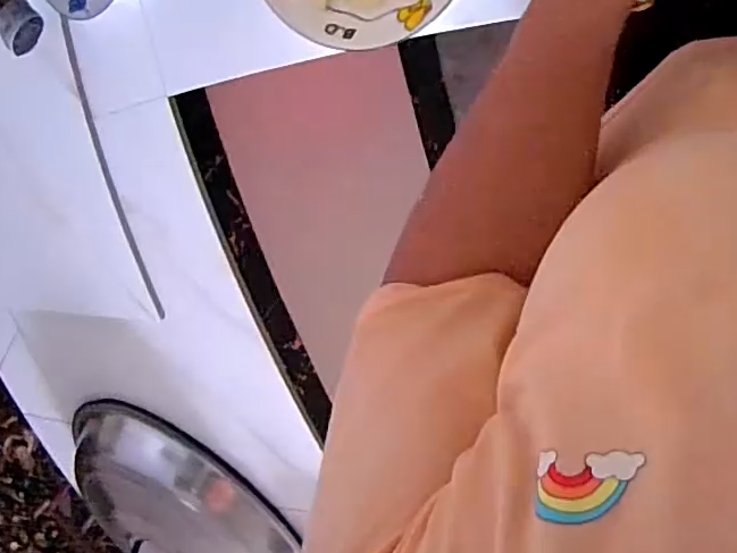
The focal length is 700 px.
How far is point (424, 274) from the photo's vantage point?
0.368 meters

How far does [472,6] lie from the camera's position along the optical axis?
50.5cm

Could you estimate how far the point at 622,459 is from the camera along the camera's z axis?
0.183 metres

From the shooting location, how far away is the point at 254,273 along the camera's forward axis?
0.819 metres
